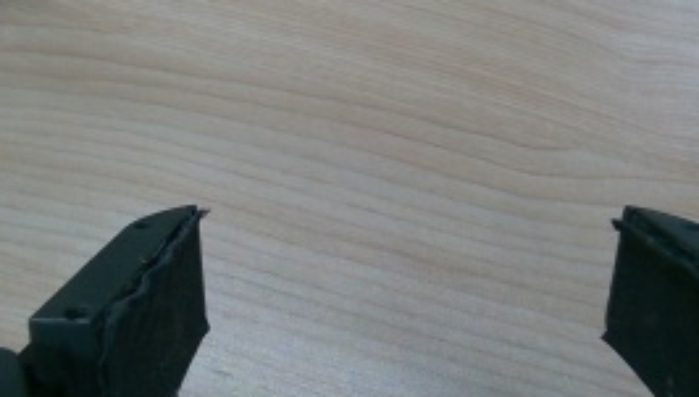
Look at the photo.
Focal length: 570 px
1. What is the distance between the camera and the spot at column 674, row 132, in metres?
The spot at column 674, row 132 sits about 0.179 metres away.
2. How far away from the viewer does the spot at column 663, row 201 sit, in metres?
The spot at column 663, row 201 sits about 0.165 metres away.
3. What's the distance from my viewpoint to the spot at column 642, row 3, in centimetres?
Somewhere near 21.3 centimetres.
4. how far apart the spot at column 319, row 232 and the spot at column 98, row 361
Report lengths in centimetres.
9.9 centimetres or so.
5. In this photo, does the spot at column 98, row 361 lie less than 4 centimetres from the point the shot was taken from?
no
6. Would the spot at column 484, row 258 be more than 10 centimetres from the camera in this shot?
yes
